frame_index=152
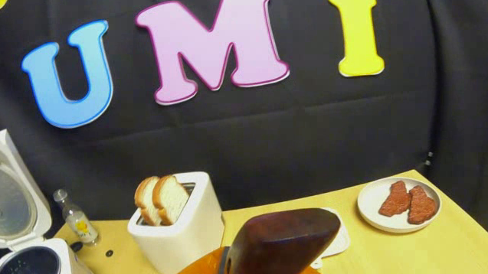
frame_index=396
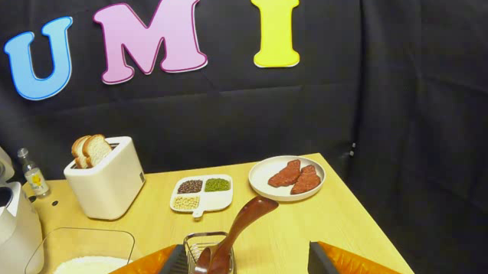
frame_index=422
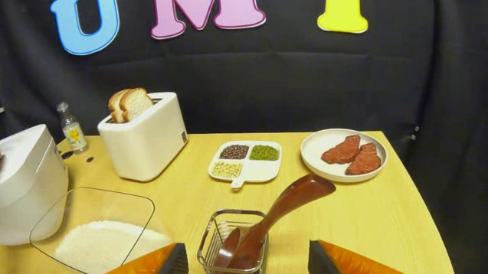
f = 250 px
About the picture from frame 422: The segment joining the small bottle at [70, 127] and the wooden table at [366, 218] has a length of 833 mm.
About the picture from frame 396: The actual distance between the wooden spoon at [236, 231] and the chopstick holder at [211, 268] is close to 73 mm.
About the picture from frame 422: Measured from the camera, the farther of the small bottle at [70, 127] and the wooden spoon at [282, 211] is the small bottle.
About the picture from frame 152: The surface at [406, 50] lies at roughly 612 mm from the camera.
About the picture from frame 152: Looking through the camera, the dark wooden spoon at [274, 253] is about 60 mm away.
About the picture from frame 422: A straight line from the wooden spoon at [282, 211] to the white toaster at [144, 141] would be 369 mm long.
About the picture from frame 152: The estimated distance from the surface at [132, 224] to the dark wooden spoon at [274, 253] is 400 mm.
